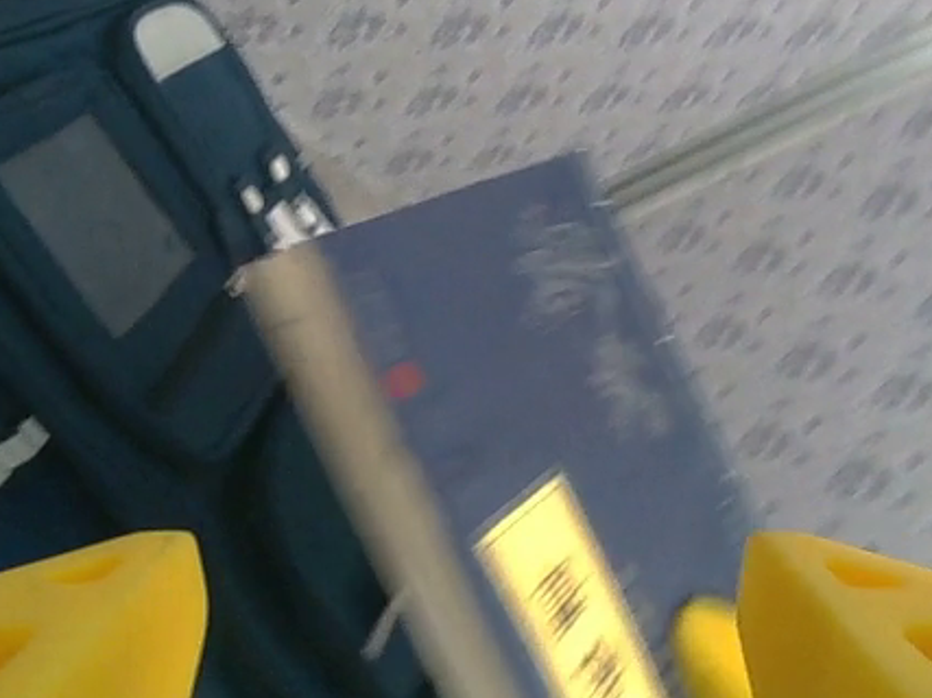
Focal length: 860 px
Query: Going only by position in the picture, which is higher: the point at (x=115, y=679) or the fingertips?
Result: The fingertips.
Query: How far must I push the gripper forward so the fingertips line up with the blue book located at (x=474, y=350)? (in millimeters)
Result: 115
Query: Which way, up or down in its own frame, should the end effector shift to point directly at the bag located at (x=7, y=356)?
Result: down
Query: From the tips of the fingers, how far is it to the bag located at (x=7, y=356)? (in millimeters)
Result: 256
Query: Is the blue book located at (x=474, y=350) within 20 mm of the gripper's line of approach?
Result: No.
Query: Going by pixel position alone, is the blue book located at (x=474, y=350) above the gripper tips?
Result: Yes.
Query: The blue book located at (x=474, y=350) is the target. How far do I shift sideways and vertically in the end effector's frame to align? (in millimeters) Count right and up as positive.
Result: 1, -42
